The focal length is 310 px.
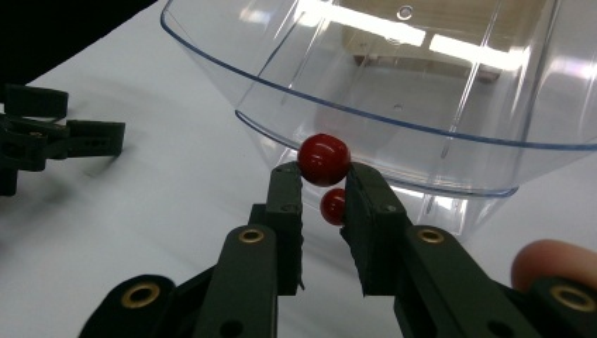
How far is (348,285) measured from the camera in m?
0.151

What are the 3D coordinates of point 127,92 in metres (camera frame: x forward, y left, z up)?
(0.281, 0.157, 0.071)

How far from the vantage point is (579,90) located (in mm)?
209

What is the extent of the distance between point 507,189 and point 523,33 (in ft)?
0.538

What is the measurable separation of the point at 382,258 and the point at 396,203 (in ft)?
0.047

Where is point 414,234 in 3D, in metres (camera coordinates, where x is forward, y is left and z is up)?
(0.072, -0.027, -0.016)

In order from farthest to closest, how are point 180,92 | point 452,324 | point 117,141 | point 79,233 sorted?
point 180,92
point 117,141
point 79,233
point 452,324

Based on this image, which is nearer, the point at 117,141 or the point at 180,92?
the point at 117,141

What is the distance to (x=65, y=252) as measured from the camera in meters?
0.184

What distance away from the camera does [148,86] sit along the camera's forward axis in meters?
0.282

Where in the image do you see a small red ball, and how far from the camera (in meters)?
(324, 159), 0.102 meters

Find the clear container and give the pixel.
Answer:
(421,106)

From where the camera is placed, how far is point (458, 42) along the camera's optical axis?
255mm

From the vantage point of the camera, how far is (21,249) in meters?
0.190

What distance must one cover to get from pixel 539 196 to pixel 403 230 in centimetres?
14.0

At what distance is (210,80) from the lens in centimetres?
27.0

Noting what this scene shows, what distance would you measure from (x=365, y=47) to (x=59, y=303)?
281 millimetres

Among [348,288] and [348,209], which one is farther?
[348,288]

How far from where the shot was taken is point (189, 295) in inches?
2.48
